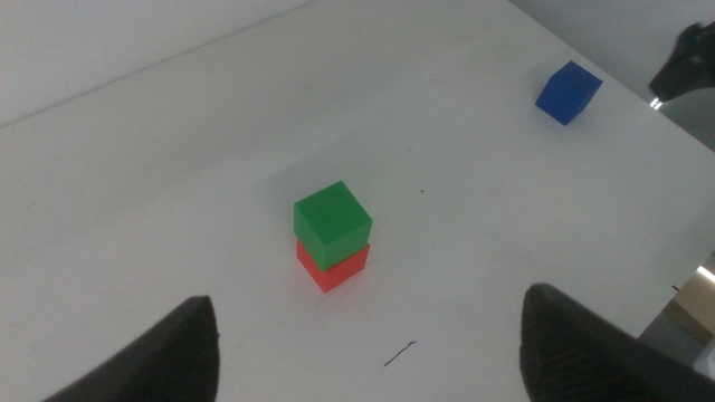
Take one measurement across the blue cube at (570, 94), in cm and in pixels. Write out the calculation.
True span ≈ 5.6 cm
Edges: (549, 79), (585, 105)
Apparent span = sqrt((585 - 549)^2 + (105 - 79)^2) = 44 px
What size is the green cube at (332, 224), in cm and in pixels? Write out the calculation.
True span ≈ 6.6 cm
Edges: (314, 194), (350, 254)
Apparent span = sqrt((350 - 314)^2 + (254 - 194)^2) = 70 px
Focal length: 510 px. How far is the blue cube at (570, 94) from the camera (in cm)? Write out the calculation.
Depth = focal length * true span / apparent span = 510 * 5.6 / 44 = 64.9 cm
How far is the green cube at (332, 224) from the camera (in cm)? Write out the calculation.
Depth = focal length * true span / apparent span = 510 * 6.6 / 70 = 48.1 cm
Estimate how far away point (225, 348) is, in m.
0.469
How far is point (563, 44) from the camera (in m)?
0.797
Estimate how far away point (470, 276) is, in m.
0.539
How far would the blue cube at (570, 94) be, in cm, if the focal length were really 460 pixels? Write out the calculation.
Depth = focal length * true span / apparent span = 460 * 5.6 / 44 = 58.5 cm
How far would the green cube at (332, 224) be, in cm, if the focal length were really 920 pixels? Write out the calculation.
Depth = focal length * true span / apparent span = 920 * 6.6 / 70 = 86.7 cm
